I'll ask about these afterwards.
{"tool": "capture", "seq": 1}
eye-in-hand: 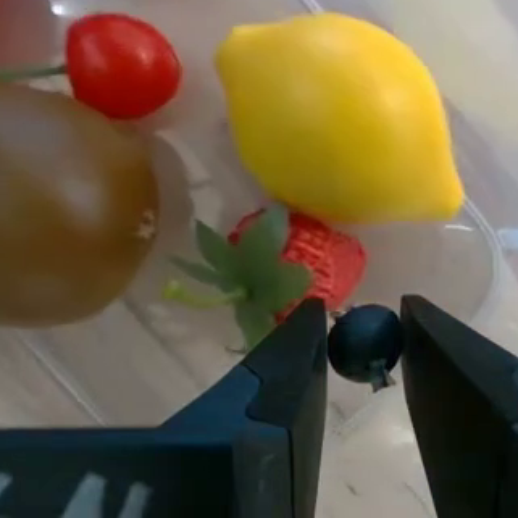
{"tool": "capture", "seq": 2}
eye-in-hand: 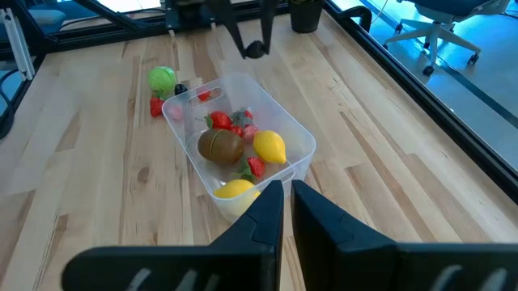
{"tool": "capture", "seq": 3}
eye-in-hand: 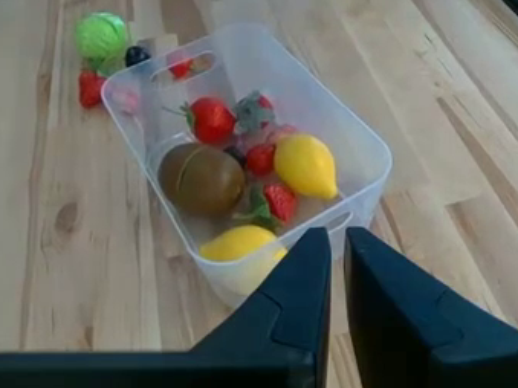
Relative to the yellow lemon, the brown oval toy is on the left in the image.
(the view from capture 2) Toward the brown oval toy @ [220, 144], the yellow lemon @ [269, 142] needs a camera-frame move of 65 millimeters left, 2 millimeters down and 26 millimeters forward.
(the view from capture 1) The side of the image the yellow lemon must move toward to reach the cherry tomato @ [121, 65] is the left.
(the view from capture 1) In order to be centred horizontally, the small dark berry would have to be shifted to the left.
